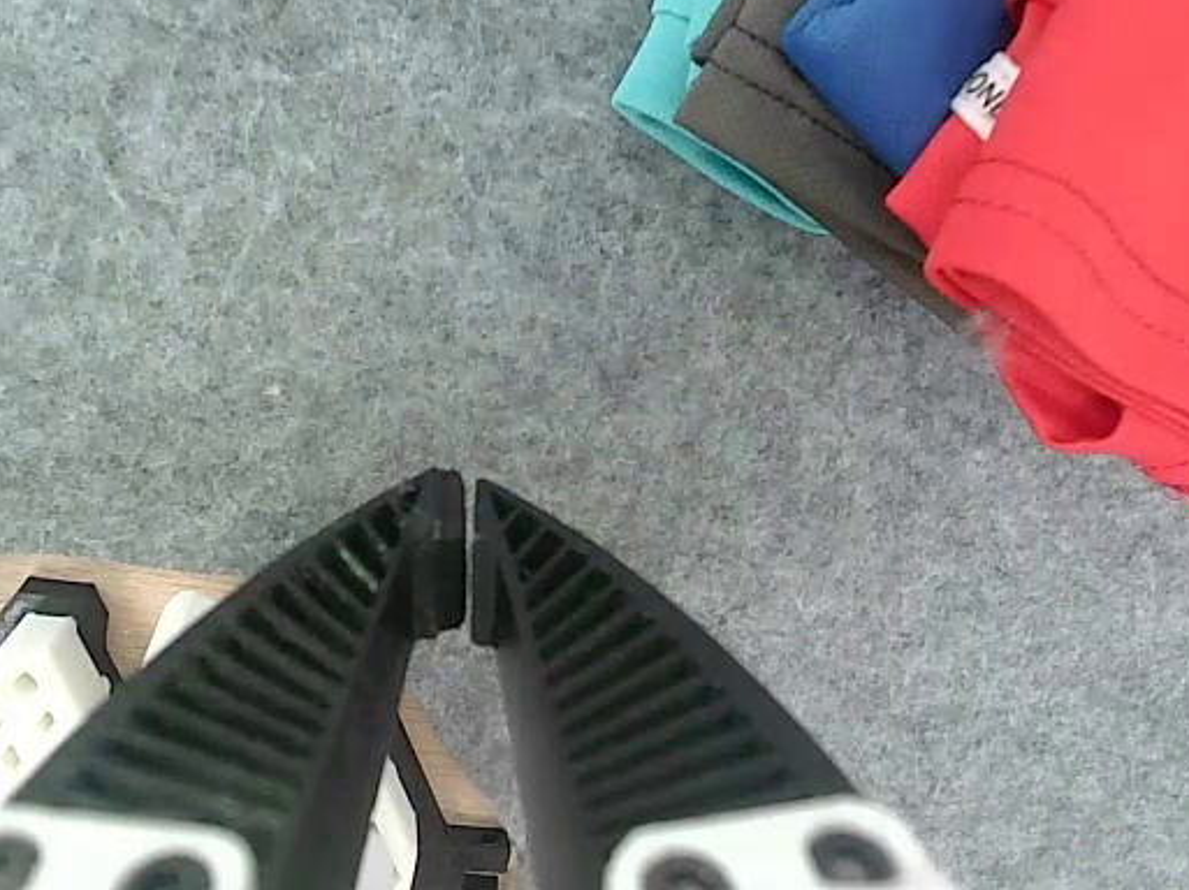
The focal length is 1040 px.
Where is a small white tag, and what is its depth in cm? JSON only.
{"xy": [983, 96], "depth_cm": 15.7}
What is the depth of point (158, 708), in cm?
8.9
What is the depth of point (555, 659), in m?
0.101
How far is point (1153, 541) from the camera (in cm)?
25.3
